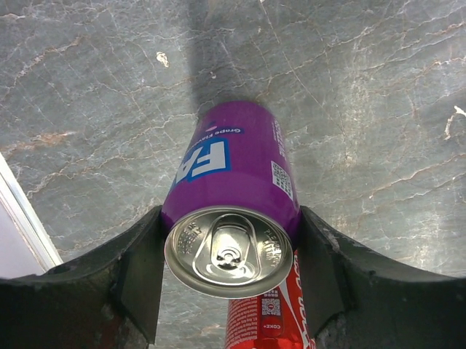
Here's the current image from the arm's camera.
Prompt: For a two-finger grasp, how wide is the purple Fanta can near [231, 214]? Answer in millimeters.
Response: About 59 mm, judging by the image.

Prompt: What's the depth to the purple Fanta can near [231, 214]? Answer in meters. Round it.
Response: 0.11 m from the camera.

